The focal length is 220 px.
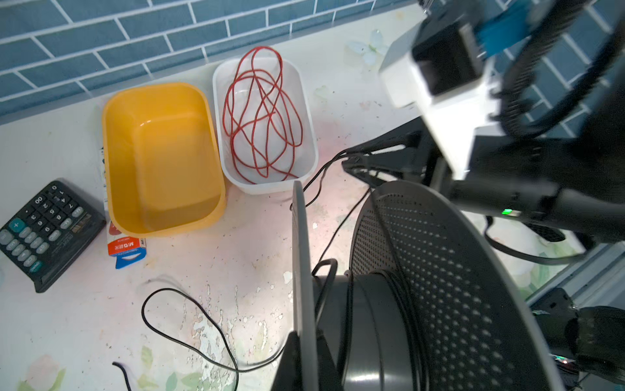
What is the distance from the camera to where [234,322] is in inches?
14.22

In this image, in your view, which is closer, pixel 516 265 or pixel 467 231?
pixel 467 231

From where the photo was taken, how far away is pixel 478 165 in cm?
15.9

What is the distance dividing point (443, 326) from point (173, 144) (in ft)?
1.575

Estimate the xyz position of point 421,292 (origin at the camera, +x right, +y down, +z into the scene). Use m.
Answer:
(0.058, 0.037, 0.109)

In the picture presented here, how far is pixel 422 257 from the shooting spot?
0.109 m

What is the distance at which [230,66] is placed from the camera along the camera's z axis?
41.0 centimetres

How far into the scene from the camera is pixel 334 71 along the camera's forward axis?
1.685 feet

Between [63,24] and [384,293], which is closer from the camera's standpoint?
[384,293]

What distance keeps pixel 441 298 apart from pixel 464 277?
17 millimetres

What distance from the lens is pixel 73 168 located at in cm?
39.1

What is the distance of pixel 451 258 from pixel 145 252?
0.433 meters

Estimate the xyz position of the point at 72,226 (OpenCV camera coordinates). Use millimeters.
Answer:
(-365, 17, 345)

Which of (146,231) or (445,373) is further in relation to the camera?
(146,231)

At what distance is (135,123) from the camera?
40.6 centimetres

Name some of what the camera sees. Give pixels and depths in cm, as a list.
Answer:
- calculator (47, 233): 34.0 cm

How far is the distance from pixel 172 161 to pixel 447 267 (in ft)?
1.499

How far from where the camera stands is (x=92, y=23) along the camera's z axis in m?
0.370
